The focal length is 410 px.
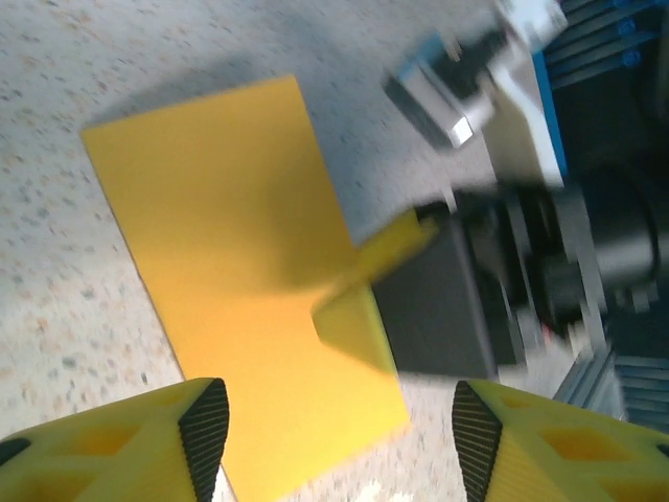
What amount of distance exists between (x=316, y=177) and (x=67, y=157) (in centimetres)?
11.0

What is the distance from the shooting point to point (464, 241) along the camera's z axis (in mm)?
133

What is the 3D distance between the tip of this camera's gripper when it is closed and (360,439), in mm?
153

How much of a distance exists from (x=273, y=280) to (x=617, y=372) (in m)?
0.653

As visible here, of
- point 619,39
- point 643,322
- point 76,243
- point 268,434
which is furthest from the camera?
point 643,322

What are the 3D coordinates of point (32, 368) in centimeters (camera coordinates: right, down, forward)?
(-11.0, 4.3, 14.7)

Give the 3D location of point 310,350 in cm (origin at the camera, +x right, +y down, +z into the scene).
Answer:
(-1.2, 5.2, 21.0)

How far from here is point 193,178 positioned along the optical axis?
0.607 feet

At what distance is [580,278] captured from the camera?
0.130m

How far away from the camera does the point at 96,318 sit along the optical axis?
162 millimetres

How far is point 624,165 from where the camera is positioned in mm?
160

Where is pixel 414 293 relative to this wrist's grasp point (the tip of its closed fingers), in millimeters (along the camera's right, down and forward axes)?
(26, -20, 44)

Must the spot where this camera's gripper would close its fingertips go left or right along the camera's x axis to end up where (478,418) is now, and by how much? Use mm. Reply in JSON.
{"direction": "right", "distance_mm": 28}

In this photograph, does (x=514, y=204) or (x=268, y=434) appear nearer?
(x=514, y=204)

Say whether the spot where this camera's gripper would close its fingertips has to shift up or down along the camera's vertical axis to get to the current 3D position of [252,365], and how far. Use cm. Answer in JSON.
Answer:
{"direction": "down", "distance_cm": 2.1}

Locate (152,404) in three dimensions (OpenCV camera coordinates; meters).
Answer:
(-0.034, 0.029, 0.075)

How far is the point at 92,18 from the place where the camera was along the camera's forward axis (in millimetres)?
172

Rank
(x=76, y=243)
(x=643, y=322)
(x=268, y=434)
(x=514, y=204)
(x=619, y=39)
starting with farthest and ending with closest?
1. (x=643, y=322)
2. (x=619, y=39)
3. (x=268, y=434)
4. (x=76, y=243)
5. (x=514, y=204)

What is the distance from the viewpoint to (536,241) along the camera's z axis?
13.9cm

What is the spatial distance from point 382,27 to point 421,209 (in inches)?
7.41

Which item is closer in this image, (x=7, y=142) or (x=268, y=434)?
(x=7, y=142)

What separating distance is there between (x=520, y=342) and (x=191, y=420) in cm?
11.3

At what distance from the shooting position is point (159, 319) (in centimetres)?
17.9

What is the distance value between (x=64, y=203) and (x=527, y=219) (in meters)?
0.174

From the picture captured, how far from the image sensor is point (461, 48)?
14.7 cm

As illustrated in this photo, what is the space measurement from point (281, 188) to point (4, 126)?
111 mm

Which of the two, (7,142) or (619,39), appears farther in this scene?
(619,39)
